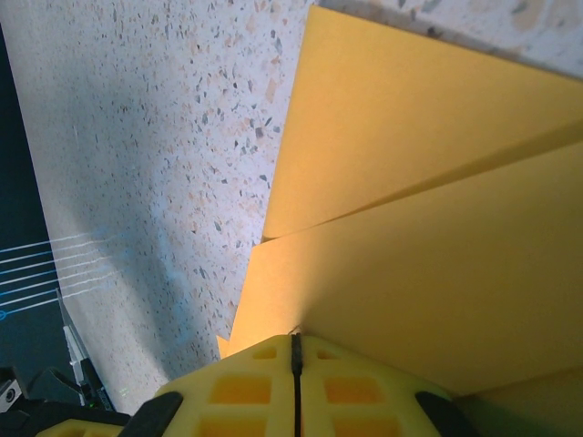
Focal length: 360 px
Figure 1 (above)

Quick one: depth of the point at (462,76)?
5.2 centimeters.

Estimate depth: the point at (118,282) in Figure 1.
25.1 centimeters.

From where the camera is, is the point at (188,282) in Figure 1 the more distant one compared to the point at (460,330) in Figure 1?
Yes.

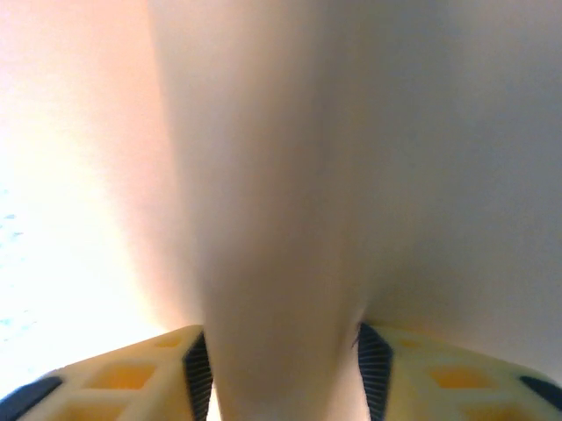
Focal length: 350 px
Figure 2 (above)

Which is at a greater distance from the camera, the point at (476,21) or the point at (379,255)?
The point at (379,255).

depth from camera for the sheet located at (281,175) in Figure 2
7.8 centimeters.

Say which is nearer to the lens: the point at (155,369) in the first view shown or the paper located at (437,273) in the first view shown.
The paper located at (437,273) in the first view shown.

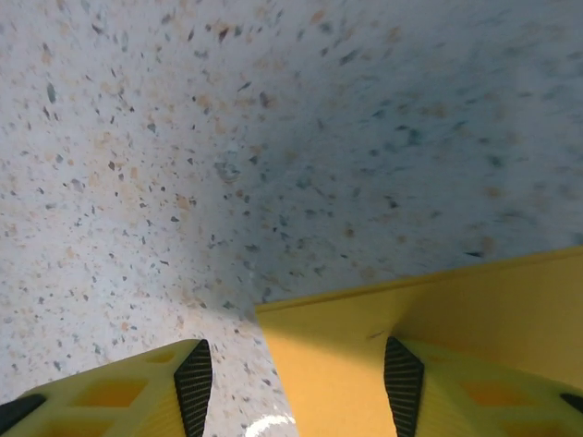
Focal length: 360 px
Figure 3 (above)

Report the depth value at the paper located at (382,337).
9.3 centimeters.

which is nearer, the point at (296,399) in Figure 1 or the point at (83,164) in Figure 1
The point at (296,399) in Figure 1.

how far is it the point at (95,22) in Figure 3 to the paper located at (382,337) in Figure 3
11.5 centimeters.

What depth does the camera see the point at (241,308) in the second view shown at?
9.5 centimeters.

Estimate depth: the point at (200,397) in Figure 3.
8.5 centimeters.

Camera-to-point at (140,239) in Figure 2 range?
8.9 centimeters.

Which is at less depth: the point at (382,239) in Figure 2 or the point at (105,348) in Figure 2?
The point at (382,239) in Figure 2.

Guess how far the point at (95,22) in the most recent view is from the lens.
10.0 centimeters.

